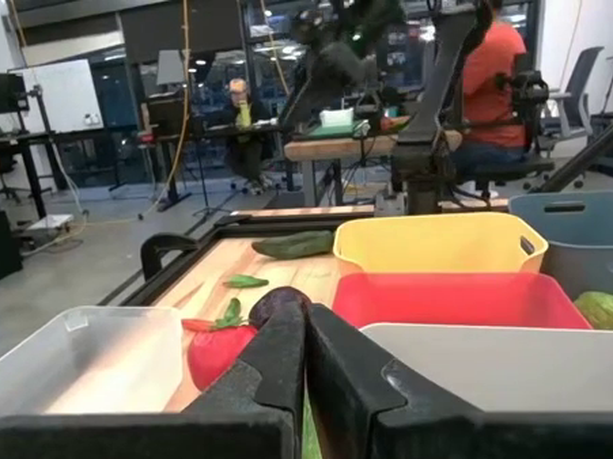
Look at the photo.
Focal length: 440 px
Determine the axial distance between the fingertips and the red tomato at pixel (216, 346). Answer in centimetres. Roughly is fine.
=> 21 centimetres
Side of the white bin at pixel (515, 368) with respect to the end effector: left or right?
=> right
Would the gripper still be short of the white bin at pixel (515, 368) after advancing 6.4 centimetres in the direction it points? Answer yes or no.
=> yes
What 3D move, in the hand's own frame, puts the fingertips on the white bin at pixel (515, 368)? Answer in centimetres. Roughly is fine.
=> 16 centimetres to the right, then 12 centimetres down, then 15 centimetres forward
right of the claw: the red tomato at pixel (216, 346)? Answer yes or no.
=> no
